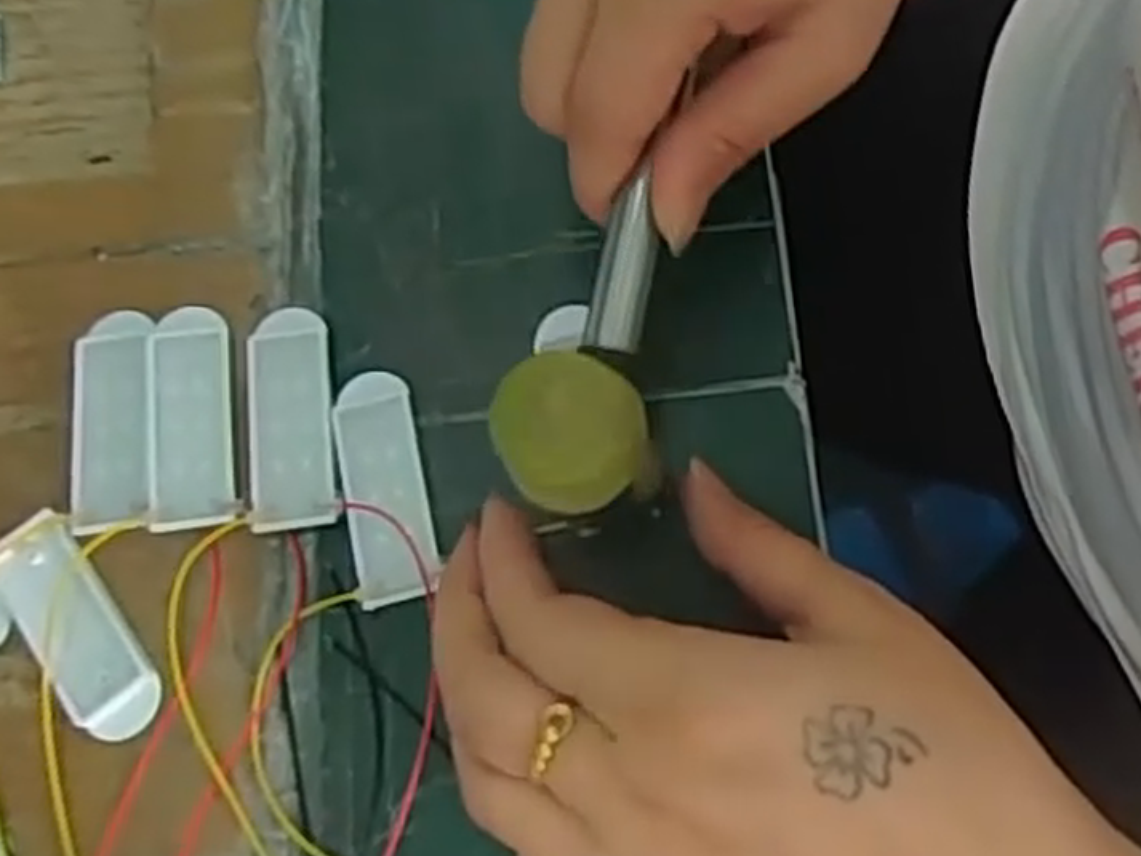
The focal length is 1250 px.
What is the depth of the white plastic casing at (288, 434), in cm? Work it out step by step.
Edges: (291, 307), (295, 530)
Real span ≈ 5.7 cm
Apparent span = sqrt((295 - 291)^2 + (530 - 307)^2) = 223 px
Distance = focal length * real span / apparent span = 1250 * 5.7 / 223 = 32.0 cm
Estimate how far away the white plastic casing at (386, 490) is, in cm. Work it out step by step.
Edges: (367, 373), (403, 603)
Real span ≈ 5.8 cm
Apparent span = sqrt((403 - 367)^2 + (603 - 373)^2) = 233 px
Distance = focal length * real span / apparent span = 1250 * 5.8 / 233 = 31.1 cm
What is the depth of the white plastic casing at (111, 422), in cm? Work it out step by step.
Edges: (112, 312), (107, 529)
Real span ≈ 5.5 cm
Apparent span = sqrt((112 - 107)^2 + (529 - 312)^2) = 217 px
Distance = focal length * real span / apparent span = 1250 * 5.5 / 217 = 31.7 cm
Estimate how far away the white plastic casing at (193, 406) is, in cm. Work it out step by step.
Edges: (193, 307), (193, 528)
Real span ≈ 5.6 cm
Apparent span = 528 - 307 = 221 px
Distance = focal length * real span / apparent span = 1250 * 5.6 / 221 = 31.7 cm
